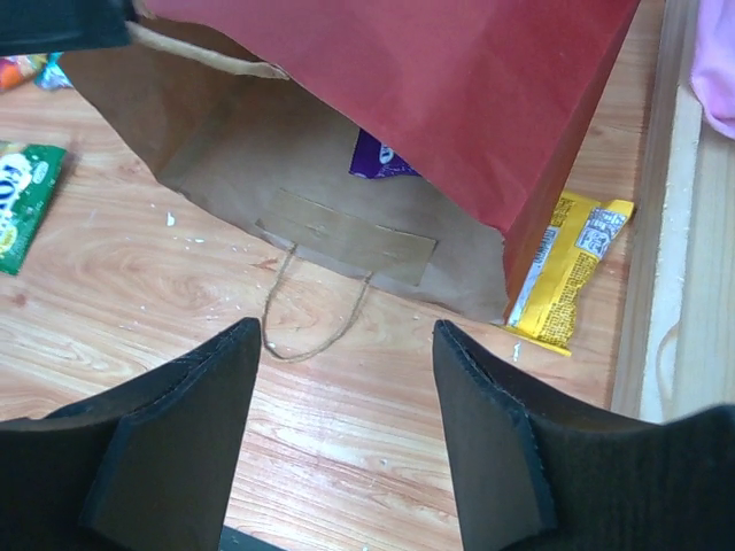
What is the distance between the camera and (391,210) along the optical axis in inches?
14.91

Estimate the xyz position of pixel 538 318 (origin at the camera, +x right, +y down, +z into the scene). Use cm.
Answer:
(12.0, 3.2, 30.7)

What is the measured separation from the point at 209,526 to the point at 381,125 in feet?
0.510

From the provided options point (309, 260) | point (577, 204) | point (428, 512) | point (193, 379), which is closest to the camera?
point (193, 379)

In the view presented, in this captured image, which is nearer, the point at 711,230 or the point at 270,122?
the point at 711,230

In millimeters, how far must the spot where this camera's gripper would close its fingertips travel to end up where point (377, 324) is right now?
206

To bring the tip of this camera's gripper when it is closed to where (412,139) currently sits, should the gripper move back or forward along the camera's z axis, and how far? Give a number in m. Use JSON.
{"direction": "forward", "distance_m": 0.045}

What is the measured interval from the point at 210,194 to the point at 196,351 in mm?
342

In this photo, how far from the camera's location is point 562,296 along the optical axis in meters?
0.303

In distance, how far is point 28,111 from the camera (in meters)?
0.516

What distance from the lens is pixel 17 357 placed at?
0.419 meters

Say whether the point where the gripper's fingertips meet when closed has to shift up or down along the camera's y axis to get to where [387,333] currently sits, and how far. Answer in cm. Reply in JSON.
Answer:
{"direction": "down", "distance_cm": 2.8}

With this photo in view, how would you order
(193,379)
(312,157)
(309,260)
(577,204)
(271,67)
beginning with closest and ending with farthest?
(193,379) → (271,67) → (577,204) → (309,260) → (312,157)

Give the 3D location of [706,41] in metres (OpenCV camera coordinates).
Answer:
(0.217, -0.146, 0.280)

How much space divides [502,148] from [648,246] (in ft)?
0.513

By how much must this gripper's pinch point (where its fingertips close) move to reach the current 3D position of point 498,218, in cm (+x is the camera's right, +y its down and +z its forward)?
(6.6, -4.3, 4.8)

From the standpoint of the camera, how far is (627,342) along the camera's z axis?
0.295 metres

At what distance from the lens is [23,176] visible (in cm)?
45.8

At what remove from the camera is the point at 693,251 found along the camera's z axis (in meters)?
0.312

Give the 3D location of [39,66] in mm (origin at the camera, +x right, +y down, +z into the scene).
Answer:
(-372, -237, 507)

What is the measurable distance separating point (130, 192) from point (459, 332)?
16.68 inches

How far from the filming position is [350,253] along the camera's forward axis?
37.6 centimetres

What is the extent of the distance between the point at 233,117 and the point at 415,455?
0.345 m

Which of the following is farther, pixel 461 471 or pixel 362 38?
pixel 362 38

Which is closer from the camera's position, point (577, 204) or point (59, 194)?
point (577, 204)

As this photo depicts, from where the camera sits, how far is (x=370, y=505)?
0.315 m

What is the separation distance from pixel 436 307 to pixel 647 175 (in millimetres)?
183
